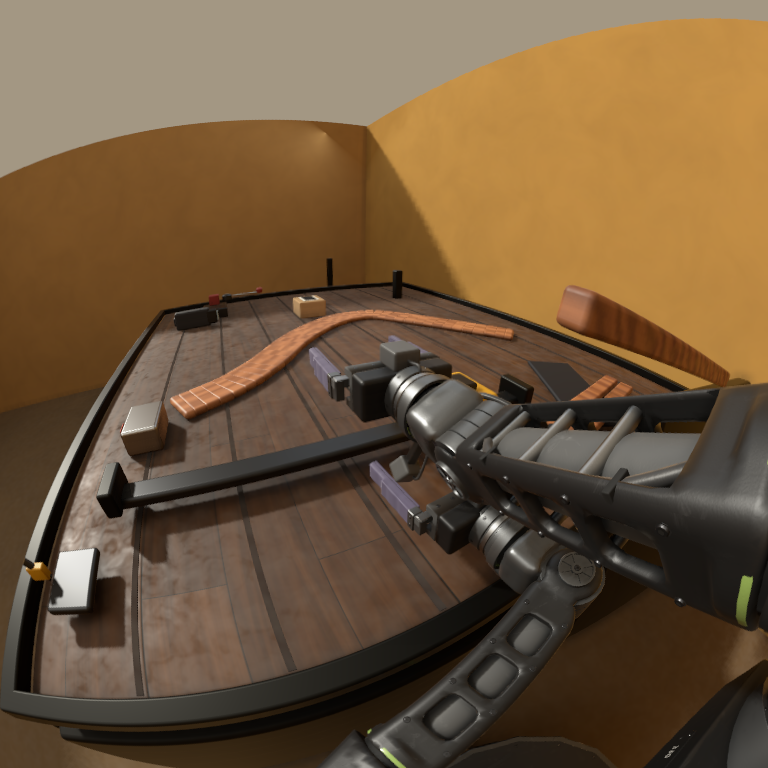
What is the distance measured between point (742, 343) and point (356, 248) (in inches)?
130.00

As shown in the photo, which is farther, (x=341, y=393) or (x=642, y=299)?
(x=642, y=299)

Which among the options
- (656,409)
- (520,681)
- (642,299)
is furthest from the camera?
(642,299)

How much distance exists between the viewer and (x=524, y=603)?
0.22m

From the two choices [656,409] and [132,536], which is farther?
[132,536]

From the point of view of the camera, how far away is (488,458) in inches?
6.82

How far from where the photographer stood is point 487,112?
148.1 cm

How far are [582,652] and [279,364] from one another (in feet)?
4.72

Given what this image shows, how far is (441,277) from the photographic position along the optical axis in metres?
2.32

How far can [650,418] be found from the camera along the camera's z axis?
11.0cm

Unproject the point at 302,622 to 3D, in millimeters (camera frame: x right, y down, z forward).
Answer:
(-95, 277, 310)

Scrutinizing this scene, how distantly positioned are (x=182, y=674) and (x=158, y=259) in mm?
3217

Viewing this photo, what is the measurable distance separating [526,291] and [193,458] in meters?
1.72

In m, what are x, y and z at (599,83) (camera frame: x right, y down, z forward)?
(0.989, -1.379, 0.839)

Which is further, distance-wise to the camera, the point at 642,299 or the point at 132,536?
the point at 642,299

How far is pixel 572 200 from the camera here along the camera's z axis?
1.25m

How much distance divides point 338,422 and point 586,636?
118.7cm

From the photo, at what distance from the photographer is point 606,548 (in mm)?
102

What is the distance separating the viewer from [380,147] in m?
2.62

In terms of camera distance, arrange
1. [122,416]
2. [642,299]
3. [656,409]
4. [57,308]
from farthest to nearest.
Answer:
1. [57,308]
2. [642,299]
3. [122,416]
4. [656,409]

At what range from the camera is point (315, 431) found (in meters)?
0.68

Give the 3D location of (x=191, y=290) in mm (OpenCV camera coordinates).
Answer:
(-1811, -879, 2684)

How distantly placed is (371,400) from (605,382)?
2.781 ft
